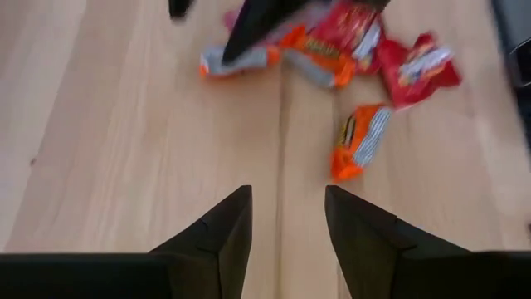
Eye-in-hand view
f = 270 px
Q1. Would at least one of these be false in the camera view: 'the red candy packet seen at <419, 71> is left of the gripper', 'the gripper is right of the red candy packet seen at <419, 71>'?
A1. yes

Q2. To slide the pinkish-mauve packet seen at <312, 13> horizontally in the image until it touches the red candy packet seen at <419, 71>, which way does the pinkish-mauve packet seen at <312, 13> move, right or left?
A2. right

